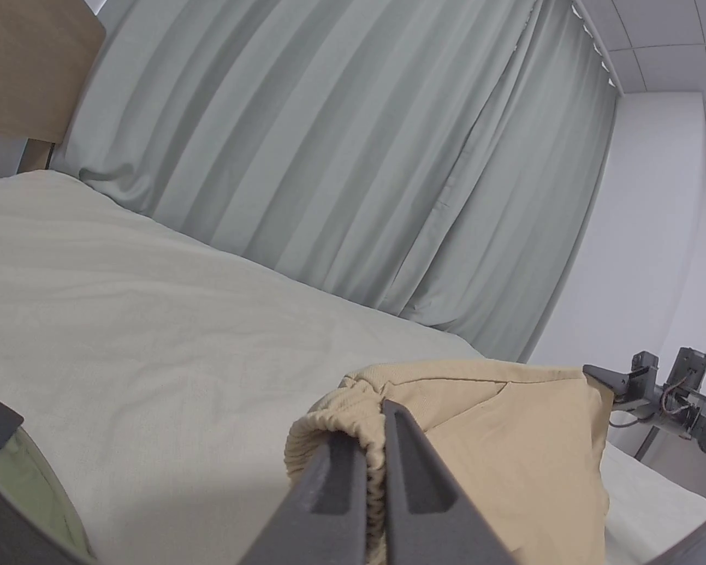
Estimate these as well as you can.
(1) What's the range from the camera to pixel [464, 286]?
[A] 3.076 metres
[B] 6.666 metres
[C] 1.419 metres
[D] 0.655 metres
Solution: [C] 1.419 metres
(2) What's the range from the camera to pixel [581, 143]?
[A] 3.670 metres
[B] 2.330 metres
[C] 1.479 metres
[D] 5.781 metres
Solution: [C] 1.479 metres
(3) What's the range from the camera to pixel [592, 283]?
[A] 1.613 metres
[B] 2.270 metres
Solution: [A] 1.613 metres
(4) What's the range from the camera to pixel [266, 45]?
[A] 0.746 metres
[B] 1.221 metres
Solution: [A] 0.746 metres
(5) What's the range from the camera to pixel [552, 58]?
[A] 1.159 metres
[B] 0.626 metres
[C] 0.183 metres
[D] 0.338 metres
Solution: [A] 1.159 metres
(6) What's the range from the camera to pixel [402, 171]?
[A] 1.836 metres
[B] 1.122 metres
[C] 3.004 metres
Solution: [B] 1.122 metres
